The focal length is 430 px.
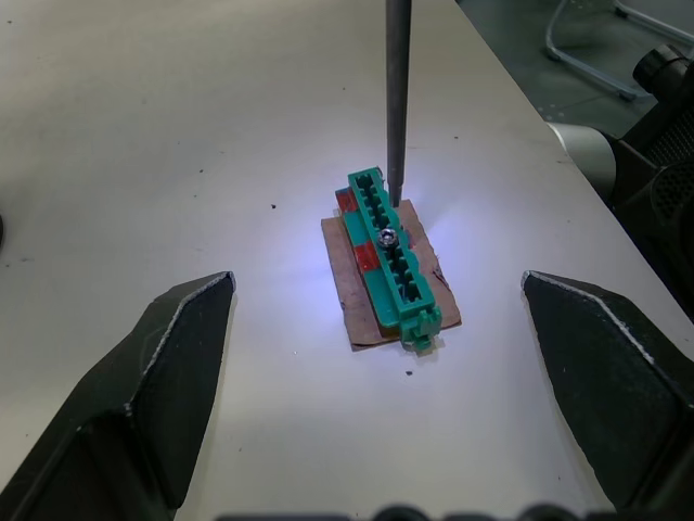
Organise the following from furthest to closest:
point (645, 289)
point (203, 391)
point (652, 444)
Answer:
point (645, 289)
point (203, 391)
point (652, 444)

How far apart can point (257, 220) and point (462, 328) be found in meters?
0.068

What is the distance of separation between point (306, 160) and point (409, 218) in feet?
0.141

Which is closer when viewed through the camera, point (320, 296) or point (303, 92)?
point (320, 296)

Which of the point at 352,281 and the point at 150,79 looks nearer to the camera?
the point at 352,281

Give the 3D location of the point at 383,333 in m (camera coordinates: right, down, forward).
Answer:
(0.009, 0.018, 0.106)

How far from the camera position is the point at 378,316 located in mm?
103

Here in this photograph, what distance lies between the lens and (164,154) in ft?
0.499

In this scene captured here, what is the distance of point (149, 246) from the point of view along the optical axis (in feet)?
0.422

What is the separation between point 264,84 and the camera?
17.3 centimetres

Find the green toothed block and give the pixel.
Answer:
(387, 256)

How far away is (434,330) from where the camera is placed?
0.101m

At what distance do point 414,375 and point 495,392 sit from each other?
1.8cm

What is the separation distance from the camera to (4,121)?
0.174m

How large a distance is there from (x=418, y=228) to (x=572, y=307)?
0.051m

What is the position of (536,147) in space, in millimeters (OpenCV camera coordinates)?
(63, -38, 142)

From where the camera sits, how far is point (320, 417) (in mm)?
97

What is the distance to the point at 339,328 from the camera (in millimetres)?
109
